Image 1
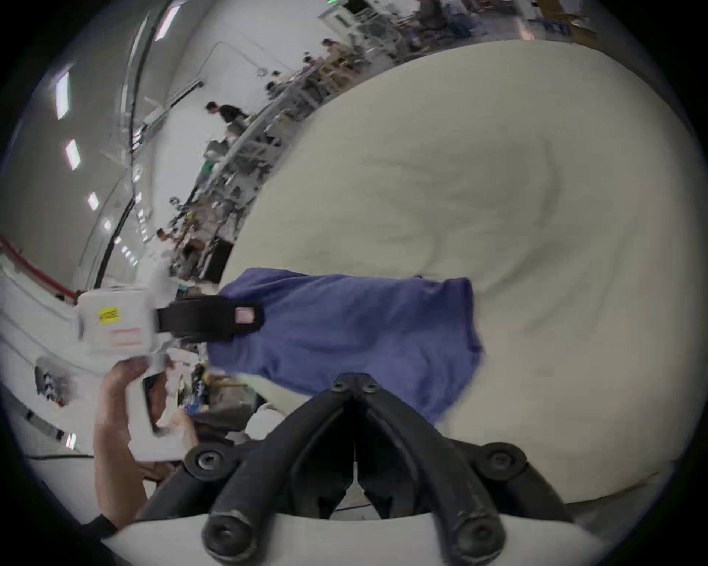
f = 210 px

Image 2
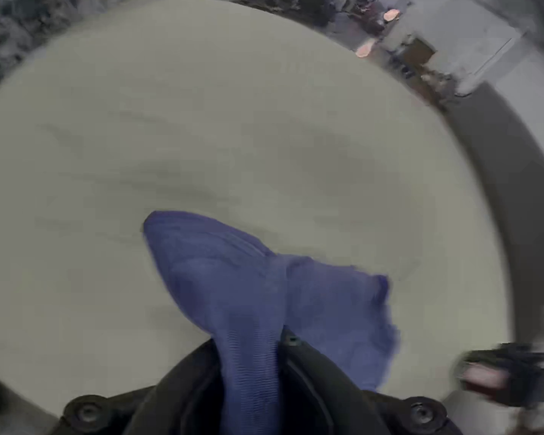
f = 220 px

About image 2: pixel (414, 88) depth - 345 cm
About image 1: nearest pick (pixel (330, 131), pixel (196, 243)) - pixel (330, 131)
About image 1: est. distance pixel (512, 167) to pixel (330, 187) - 41 cm
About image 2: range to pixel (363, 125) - 49 cm
